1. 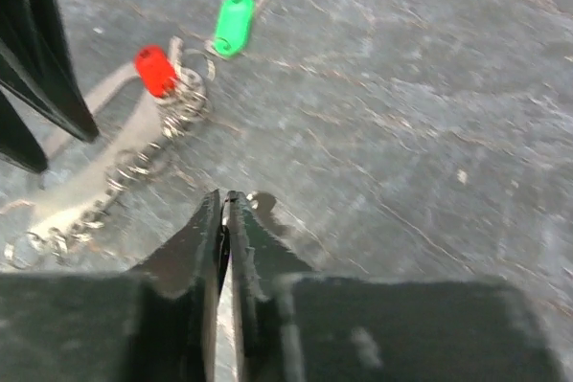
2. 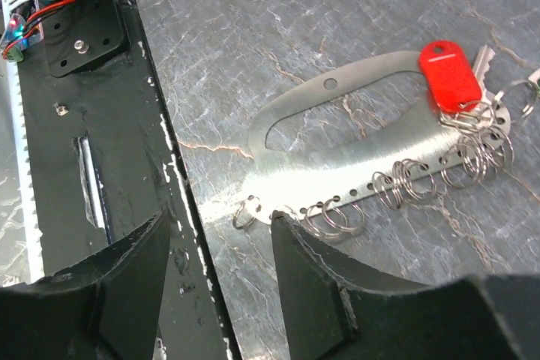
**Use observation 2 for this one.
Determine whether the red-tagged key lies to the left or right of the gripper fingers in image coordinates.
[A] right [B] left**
A

